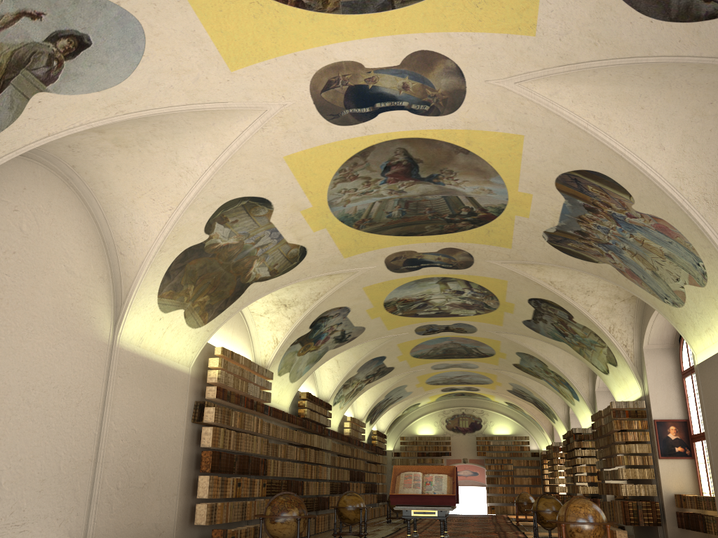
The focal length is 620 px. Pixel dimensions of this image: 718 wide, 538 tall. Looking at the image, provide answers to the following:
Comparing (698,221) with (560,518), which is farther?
(560,518)

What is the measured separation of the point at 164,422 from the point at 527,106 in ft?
31.6

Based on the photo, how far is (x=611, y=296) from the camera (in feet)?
54.8

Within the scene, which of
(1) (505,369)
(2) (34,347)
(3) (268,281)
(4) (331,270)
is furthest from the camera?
(1) (505,369)

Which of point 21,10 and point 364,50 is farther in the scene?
point 364,50

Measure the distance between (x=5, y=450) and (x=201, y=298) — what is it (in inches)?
217

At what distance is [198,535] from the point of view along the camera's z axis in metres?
14.9

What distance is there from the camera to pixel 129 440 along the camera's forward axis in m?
12.0

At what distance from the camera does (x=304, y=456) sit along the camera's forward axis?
2173 centimetres

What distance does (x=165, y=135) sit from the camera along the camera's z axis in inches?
397

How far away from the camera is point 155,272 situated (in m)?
12.0

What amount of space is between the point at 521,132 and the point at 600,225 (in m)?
3.09

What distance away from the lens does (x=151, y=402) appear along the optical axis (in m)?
12.9

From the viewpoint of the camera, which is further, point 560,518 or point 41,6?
point 560,518

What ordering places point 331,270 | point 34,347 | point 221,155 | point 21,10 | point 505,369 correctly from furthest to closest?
point 505,369, point 331,270, point 221,155, point 34,347, point 21,10

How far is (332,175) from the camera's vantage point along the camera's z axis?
480 inches

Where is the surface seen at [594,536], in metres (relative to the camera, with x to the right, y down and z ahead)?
(4.29, 4.65, 11.32)

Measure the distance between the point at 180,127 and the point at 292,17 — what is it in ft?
9.21

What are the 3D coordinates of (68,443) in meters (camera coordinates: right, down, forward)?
(-4.85, 2.71, 10.36)

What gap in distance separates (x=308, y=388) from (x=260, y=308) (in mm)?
7643

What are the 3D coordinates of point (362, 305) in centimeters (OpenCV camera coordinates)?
(12, 76, 1995)

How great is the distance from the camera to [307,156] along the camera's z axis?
1140 centimetres

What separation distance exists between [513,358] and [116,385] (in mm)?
19290
